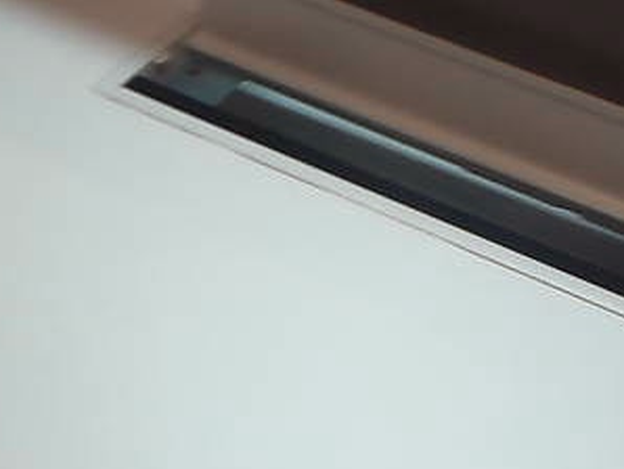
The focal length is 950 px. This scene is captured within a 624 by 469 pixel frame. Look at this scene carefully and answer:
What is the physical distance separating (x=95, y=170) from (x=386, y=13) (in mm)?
225

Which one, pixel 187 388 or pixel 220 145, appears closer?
pixel 187 388

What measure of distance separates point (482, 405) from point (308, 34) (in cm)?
29.4

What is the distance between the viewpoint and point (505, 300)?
51.9 centimetres

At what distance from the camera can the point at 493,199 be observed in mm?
580

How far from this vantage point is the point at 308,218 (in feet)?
1.80

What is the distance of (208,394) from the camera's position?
0.45 metres

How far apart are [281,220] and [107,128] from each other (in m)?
0.13

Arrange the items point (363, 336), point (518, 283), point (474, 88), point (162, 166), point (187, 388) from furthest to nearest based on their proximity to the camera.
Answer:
point (474, 88) → point (162, 166) → point (518, 283) → point (363, 336) → point (187, 388)

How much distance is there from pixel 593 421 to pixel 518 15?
264 millimetres

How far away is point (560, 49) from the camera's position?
23.45 inches

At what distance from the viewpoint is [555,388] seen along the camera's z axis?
478mm

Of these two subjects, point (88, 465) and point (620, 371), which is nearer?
point (88, 465)

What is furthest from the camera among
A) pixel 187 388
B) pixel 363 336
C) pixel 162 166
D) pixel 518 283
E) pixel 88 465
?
pixel 162 166

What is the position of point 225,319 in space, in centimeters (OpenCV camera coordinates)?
(-4.4, 4.3, 48.7)

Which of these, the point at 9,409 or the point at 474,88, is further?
the point at 474,88

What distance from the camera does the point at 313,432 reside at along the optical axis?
443mm

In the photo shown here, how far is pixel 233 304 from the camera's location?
0.49m

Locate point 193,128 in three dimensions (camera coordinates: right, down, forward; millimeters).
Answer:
(-73, -66, 596)

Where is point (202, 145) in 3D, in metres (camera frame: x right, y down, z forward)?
(-0.067, -0.054, 0.585)

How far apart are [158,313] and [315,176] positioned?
0.14 meters

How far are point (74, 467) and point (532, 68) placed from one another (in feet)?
1.24

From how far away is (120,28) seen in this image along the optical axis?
26.17 inches
